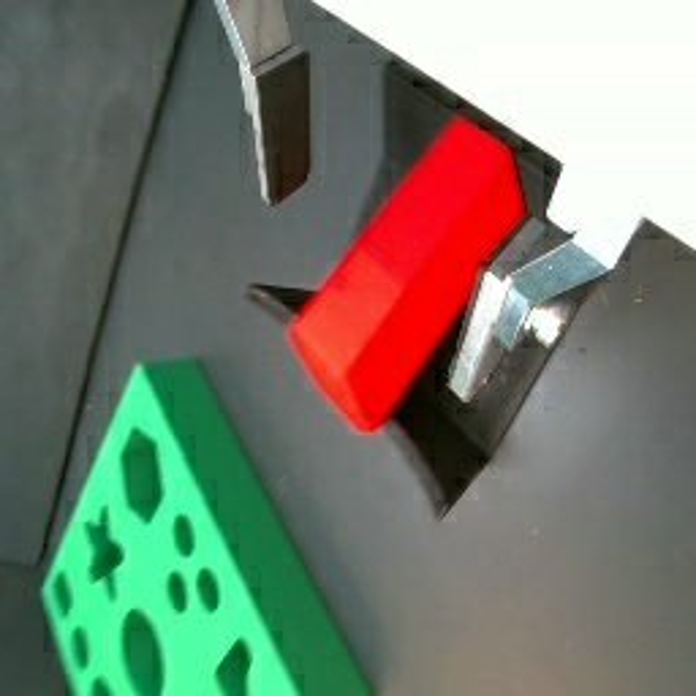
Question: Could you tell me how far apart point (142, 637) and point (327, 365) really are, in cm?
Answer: Best guess: 29.4 cm.

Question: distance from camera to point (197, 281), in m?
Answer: The camera is 0.340 m from point (197, 281).

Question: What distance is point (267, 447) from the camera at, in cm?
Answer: 30.6 cm.

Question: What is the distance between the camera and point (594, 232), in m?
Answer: Point (594, 232) sits about 0.088 m away.

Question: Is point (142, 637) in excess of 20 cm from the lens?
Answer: Yes.

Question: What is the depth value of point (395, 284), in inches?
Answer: I'd estimate 6.3 in.

